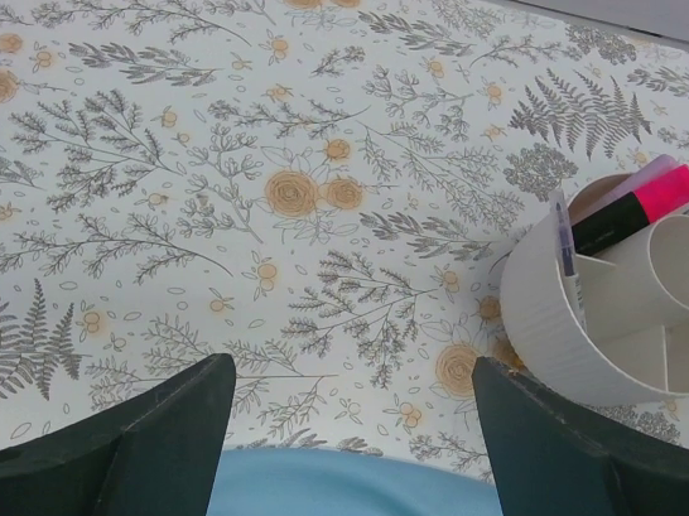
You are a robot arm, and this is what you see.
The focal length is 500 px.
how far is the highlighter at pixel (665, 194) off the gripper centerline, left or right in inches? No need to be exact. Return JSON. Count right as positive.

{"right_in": 7}

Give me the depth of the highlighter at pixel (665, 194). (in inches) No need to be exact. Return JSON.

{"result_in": 12}

